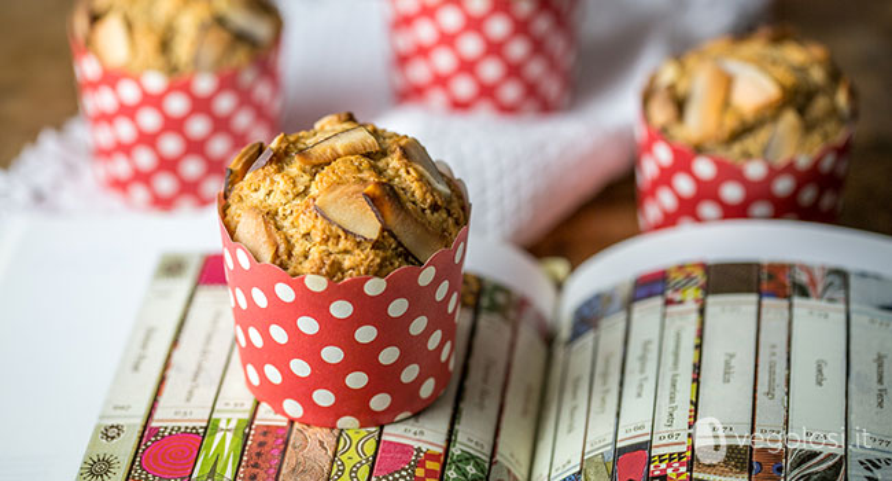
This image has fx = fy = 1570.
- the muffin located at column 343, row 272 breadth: 2.4 inches.
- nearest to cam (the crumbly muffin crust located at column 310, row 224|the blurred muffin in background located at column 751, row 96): The crumbly muffin crust.
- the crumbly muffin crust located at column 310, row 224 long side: 2.4 inches.
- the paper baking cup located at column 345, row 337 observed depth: 15.7 inches.
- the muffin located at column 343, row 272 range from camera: 15.3 inches.
